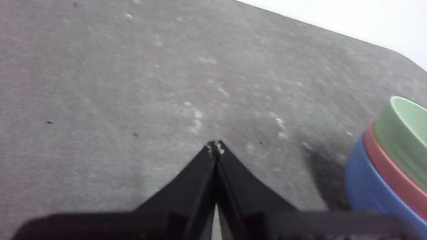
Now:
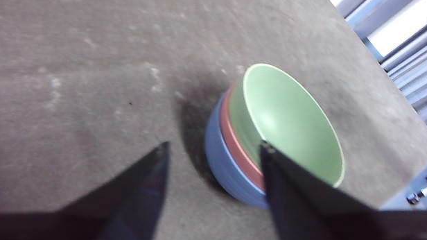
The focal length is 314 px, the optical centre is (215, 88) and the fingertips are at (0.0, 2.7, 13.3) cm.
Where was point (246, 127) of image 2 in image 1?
[403, 139]
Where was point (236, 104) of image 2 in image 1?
[385, 123]
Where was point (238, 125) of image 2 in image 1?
[390, 142]
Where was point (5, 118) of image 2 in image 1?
[159, 132]
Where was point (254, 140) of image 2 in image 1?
[417, 155]
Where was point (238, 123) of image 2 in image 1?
[390, 140]
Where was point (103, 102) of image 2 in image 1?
[236, 136]
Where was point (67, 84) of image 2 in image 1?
[207, 117]
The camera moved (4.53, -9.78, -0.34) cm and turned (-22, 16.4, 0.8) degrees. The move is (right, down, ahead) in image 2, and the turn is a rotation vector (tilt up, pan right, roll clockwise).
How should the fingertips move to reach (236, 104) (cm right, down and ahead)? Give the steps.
Same point in image 1: (385, 123)
Lens distortion: small
Without the rotation = (385, 123) rotated by (22, -16.4, -0.8) degrees = (284, 0)
Shift in y = 0 - 104 = -104 px
Pixels from centre = 0 - 88 = -88 px
Depth = (focal length * move down - pixels from centre * move ahead) / shift = (314 * (-9.78) - (-88) * (-0.34)) / (-104) = (-3070.92 - 29.92) / (-104) = -3100.84 / (-104) = 29.8 cm
Right of the camera = (x - centre x) * depth / focal length = (236 - 215) * 29.8 / 314 = 2.0 cm
Down from the camera = (y - centre y) * depth / focal length = (104 - 88) * 29.8 / 314 = 1.5 cm
Offset = (right, down, depth) - fingertips = (2.0, 1.5, 29.8) - (0.0, 2.7, 13.3) = (2.0, -1.2, 16.5) cm
Would closing now pinch that exact spot? no
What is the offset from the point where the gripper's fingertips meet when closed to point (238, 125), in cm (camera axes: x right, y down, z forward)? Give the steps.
Same point in image 1: (390, 142)
Lens distortion: small
Without the rotation = (390, 142) rotated by (22, -16.4, -0.8) degrees = (286, 18)
Shift in y = 18 - 125 = -107 px
Pixels from centre = 18 - 88 = -70 px
Depth = (focal length * move down - pixels from centre * move ahead) / shift = (314 * (-9.78) - (-70) * (-0.34)) / (-107) = (-3070.92 - 23.8) / (-107) = -3094.72 / (-107) = 28.9 cm
Right of the camera = (x - centre x) * depth / focal length = (238 - 215) * 28.9 / 314 = 2.1 cm
Down from the camera = (y - centre y) * depth / focal length = (125 - 88) * 28.9 / 314 = 3.4 cm
Offset = (right, down, depth) - fingertips = (2.1, 3.4, 28.9) - (0.0, 2.7, 13.3) = (2.1, 0.7, 15.6) cm
Would closing now pinch that exact spot? no
